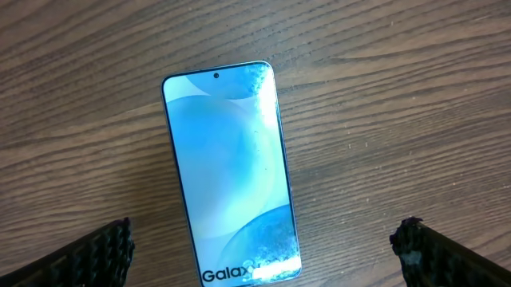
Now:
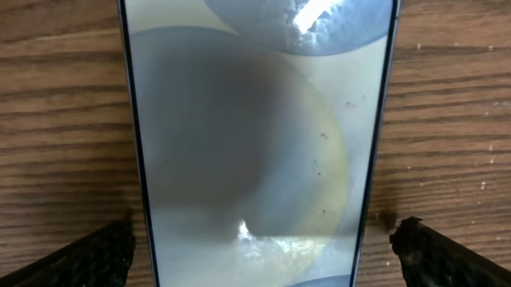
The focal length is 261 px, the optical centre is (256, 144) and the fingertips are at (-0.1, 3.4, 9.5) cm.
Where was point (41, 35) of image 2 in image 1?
[128, 110]
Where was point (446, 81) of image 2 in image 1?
[311, 98]
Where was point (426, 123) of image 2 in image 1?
[308, 119]
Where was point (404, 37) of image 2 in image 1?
[285, 83]
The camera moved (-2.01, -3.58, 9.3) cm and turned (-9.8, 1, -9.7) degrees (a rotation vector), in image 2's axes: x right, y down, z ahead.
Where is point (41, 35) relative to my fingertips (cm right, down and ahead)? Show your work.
In image 1: (128, 110)
Lens distortion: small
Without the rotation = (128, 110) rotated by (9.8, -1, 9.7) degrees = (128, 40)
Parallax in x = 128 - 41 = 87 px
Pixels from centre = 128 - 256 = -128 px
Depth = (focal length * move right - pixels from centre * move ahead) / parallax = (261 * (-2.01) - (-128) * 9.3) / 87 = (-524.61 - (-1190.4)) / 87 = 665.79 / 87 = 7.7 cm
Right of the camera = (x - centre x) * depth / focal length = (41 - 256) * 7.7 / 261 = -6.3 cm
Down from the camera = (y - centre y) * depth / focal length = (35 - 144) * 7.7 / 261 = -3.2 cm
Offset = (right, down, depth) - fingertips = (-6.3, -3.2, 7.7) - (-0.1, 3.4, 9.5) = (-6.2, -6.6, -1.8) cm
Is that point where the fingertips would close? no
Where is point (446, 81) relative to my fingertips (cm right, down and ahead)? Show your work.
In image 1: (311, 98)
Lens distortion: small
Without the rotation = (311, 98) rotated by (9.8, -1, 9.7) degrees = (320, 61)
Parallax in x = 320 - 446 = -126 px
Pixels from centre = 320 - 256 = 64 px
Depth = (focal length * move right - pixels from centre * move ahead) / parallax = (261 * (-2.01) - 64 * 9.3) / (-126) = (-524.61 - 595.2) / (-126) = -1119.81 / (-126) = 8.9 cm
Right of the camera = (x - centre x) * depth / focal length = (446 - 256) * 8.9 / 261 = 6.5 cm
Down from the camera = (y - centre y) * depth / focal length = (81 - 144) * 8.9 / 261 = -2.1 cm
Offset = (right, down, depth) - fingertips = (6.5, -2.1, 8.9) - (-0.1, 3.4, 9.5) = (6.6, -5.5, -0.6) cm
Is that point where the fingertips would close? no
